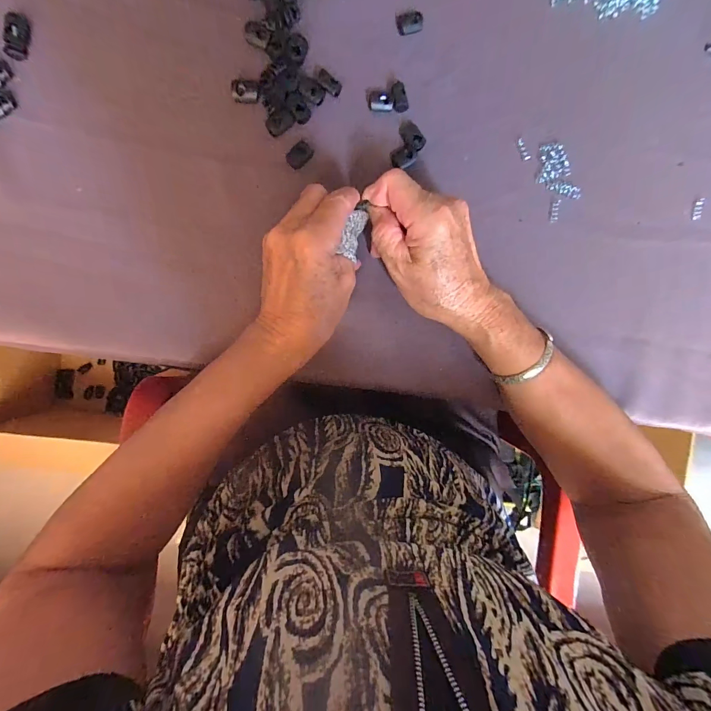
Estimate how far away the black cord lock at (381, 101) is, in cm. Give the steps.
Opposite edges: (367, 101), (392, 101)
Real span ≈ 2.2 cm
Span in pixels = 392 - 367 = 25 px
Focal length ≈ 350 px
Distance from the camera = focal length · real span / span in pixels = 350 · 2.2 / 25 = 30.8 cm
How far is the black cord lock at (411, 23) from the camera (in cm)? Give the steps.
Opposite edges: (395, 22), (423, 22)
Real span ≈ 2.4 cm
Span in pixels = 423 - 395 = 28 px
Distance from the camera = focal length · real span / span in pixels = 350 · 2.4 / 28 = 30.0 cm
